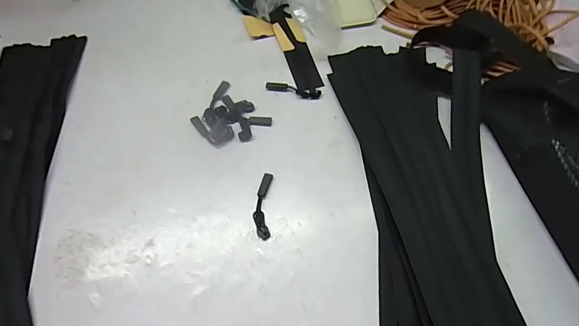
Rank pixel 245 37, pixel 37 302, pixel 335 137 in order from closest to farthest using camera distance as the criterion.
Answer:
pixel 37 302, pixel 335 137, pixel 245 37

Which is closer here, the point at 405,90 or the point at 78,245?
the point at 78,245

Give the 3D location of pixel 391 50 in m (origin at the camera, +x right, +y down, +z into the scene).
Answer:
(0.120, -0.132, 0.416)

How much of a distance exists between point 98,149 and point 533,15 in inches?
19.67

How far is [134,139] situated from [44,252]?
12.9cm

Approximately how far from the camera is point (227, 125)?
1.205ft

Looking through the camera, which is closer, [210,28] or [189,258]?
[189,258]

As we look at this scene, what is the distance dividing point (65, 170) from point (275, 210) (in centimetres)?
20.8

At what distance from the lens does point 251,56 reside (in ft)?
1.345

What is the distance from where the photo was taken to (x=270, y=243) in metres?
0.322

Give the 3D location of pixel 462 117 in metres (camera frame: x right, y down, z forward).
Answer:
(0.182, -0.048, 0.373)

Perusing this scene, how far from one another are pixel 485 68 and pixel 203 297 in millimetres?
374

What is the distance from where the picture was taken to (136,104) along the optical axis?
38.0 centimetres

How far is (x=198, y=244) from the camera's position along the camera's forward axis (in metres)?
0.320

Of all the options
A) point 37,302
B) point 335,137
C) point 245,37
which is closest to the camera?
point 37,302

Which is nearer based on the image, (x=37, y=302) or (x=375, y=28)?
(x=37, y=302)

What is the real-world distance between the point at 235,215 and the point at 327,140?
123 millimetres

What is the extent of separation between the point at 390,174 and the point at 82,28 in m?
0.389

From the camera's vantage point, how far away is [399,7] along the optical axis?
0.431m

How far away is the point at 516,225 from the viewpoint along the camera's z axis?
338 mm

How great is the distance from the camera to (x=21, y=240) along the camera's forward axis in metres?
0.306

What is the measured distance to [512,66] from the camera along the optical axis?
1.284 ft

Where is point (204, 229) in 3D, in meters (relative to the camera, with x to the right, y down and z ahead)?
(-0.078, 0.061, 0.325)
